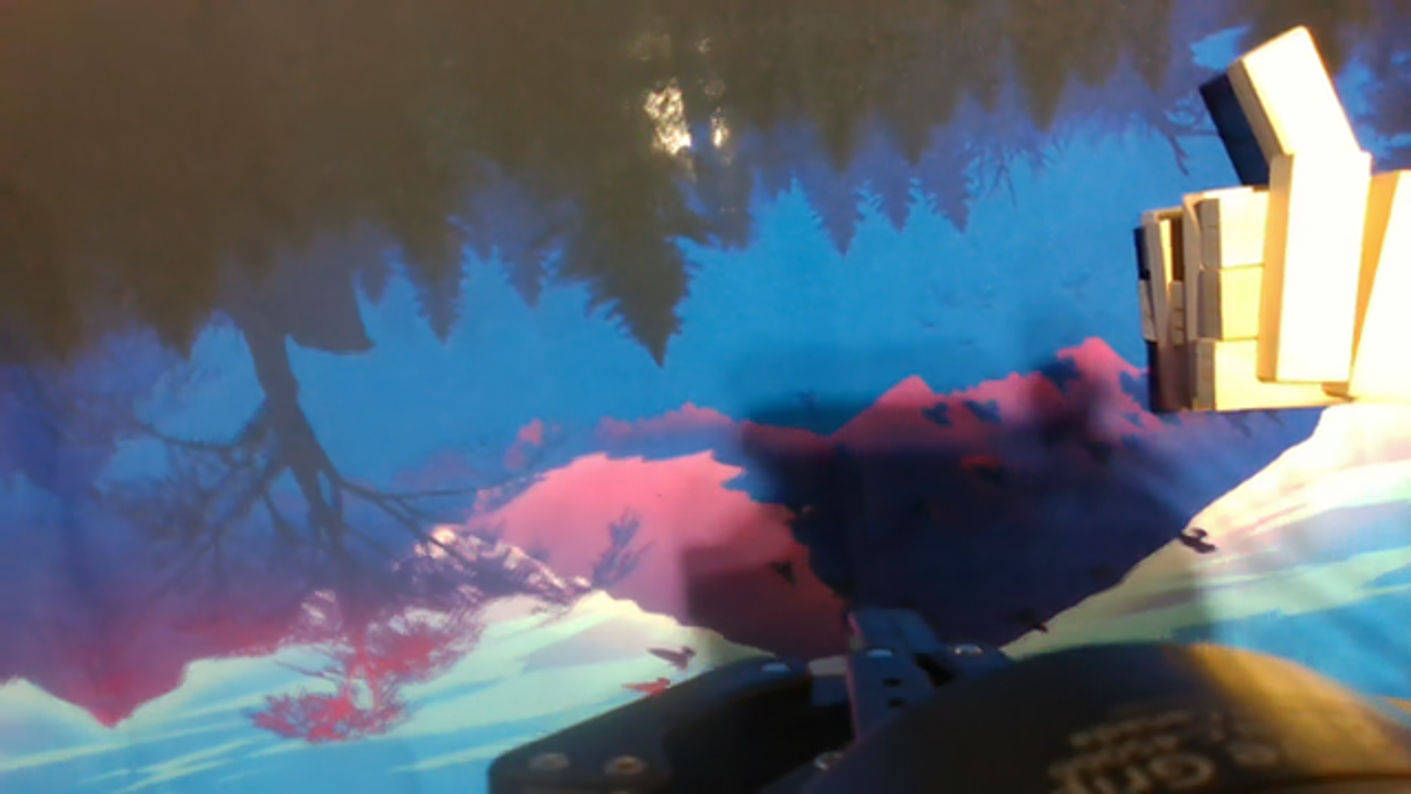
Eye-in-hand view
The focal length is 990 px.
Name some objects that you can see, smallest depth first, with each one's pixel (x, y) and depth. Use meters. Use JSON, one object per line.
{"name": "wooden block", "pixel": [1317, 201], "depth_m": 0.324}
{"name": "wooden block", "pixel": [1231, 226], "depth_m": 0.339}
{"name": "wooden block", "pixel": [1231, 296], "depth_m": 0.344}
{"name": "wooden block", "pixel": [1226, 378], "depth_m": 0.351}
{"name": "wooden block", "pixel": [1284, 91], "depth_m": 0.361}
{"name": "wooden block", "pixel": [1160, 228], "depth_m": 0.385}
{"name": "wooden block", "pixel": [1180, 356], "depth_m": 0.390}
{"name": "wooden block", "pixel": [1242, 146], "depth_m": 0.406}

